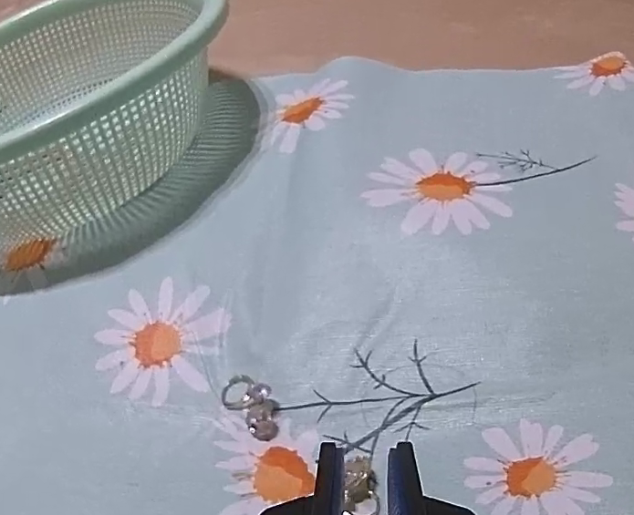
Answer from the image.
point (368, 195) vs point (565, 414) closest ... point (565, 414)
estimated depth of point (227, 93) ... 337 mm
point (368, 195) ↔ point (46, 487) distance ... 169 mm
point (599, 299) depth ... 181 mm
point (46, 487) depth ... 164 mm
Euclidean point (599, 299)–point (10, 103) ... 374 mm
